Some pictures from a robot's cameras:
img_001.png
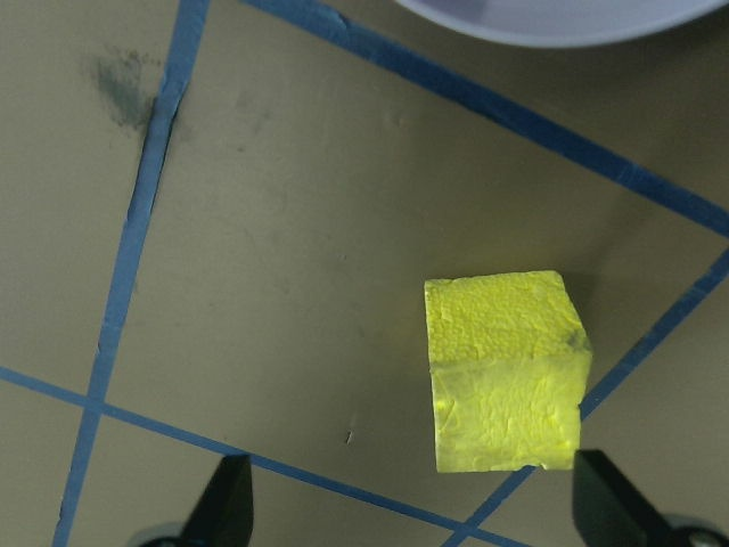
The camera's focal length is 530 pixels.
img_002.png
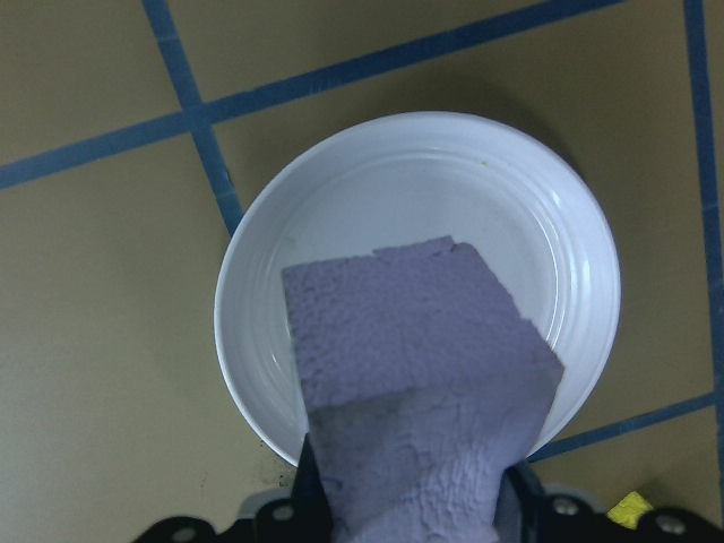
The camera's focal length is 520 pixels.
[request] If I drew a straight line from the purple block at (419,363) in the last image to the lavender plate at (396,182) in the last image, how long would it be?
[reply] I get 15.0 cm.
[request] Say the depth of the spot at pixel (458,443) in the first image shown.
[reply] It's 20.1 cm away.
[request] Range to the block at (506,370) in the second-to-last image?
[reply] It's roughly 18.1 cm from the lens.
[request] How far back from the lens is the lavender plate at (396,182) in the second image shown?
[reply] 25.1 cm or so.
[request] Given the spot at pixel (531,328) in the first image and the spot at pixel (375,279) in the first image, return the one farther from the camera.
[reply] That's the spot at pixel (375,279) in the first image.
